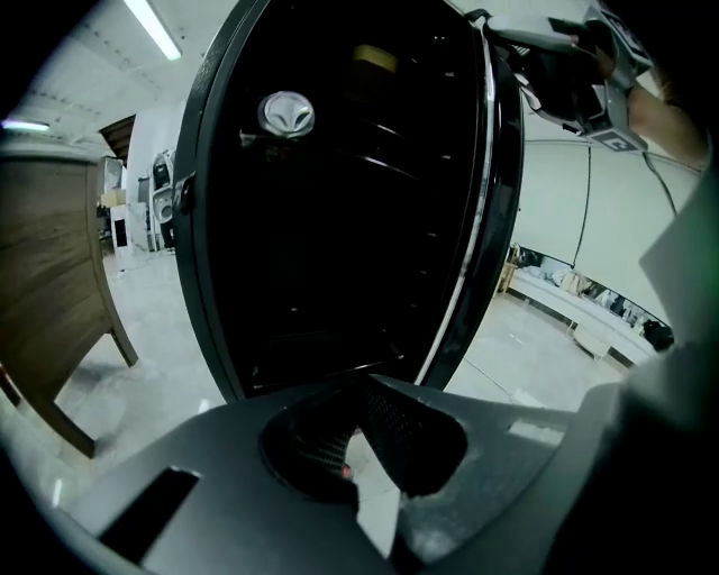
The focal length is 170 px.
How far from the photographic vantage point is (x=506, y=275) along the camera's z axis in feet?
6.032
